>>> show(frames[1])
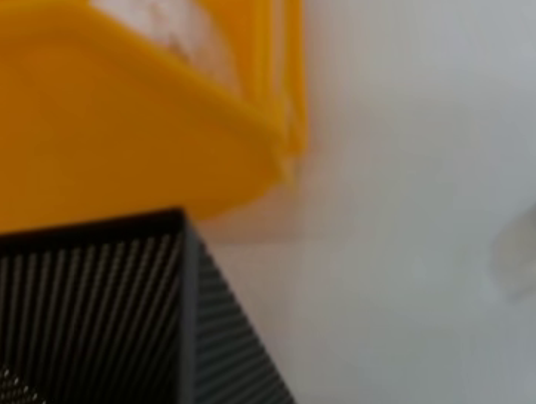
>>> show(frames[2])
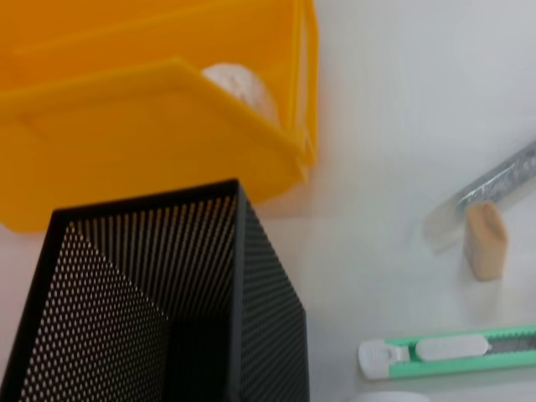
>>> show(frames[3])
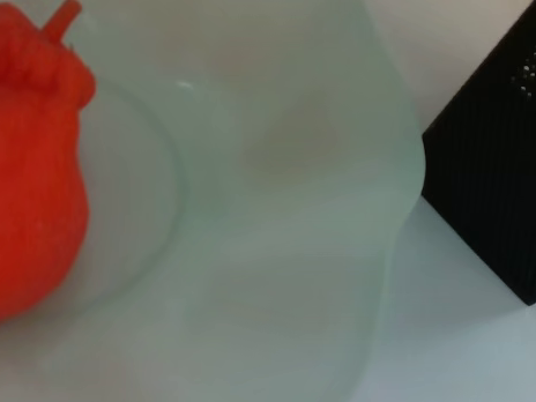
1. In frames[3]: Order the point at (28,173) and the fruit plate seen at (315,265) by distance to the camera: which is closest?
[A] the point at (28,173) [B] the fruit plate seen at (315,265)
A
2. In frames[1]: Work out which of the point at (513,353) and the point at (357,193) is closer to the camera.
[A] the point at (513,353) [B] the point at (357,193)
A
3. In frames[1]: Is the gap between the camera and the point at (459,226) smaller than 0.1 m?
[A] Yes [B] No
B
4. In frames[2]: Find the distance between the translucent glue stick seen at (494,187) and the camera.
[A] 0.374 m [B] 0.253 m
B
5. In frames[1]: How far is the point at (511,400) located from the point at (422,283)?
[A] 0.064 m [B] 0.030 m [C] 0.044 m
C
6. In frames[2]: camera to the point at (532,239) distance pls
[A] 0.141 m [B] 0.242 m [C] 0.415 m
B
